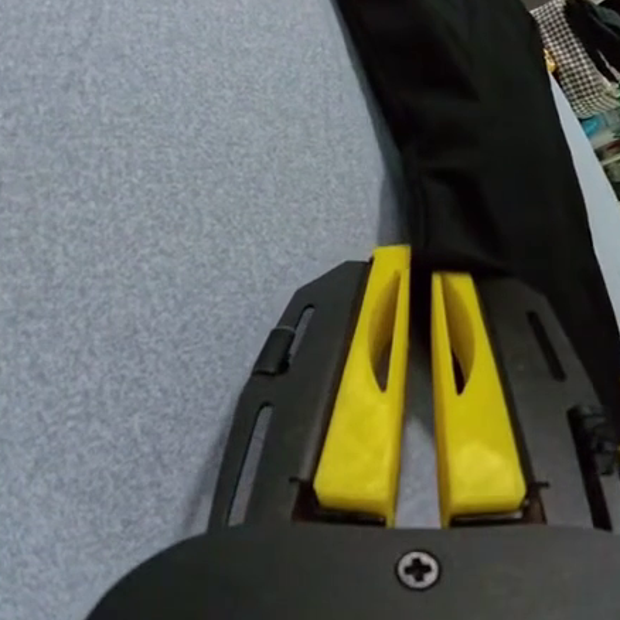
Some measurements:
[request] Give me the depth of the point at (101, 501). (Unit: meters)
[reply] Roughly 0.097 m
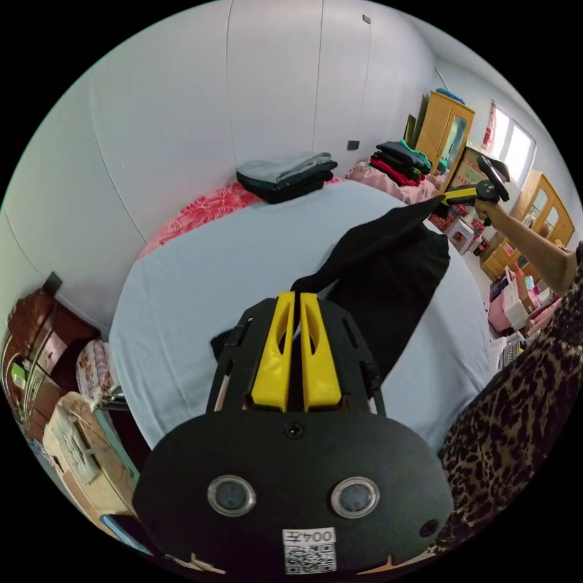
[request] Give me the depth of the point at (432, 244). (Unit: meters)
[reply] Roughly 0.591 m
